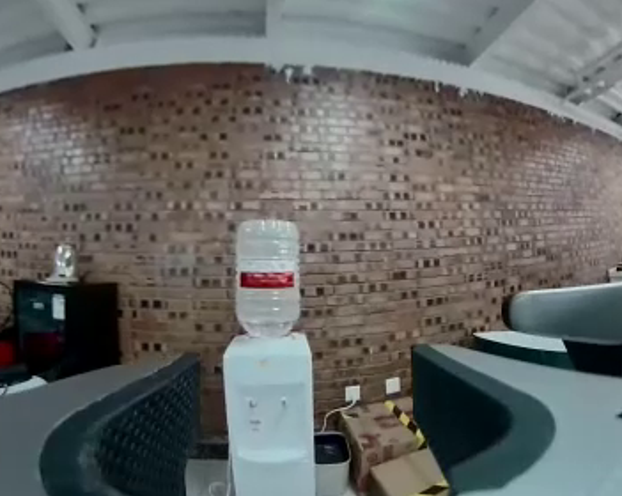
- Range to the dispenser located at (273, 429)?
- 0.88 m.
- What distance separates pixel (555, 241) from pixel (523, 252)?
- 0.46 m.
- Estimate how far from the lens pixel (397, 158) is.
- 1.61 m.
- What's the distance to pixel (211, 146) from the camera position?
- 1.44 m.
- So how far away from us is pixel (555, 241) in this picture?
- 1.81 m.
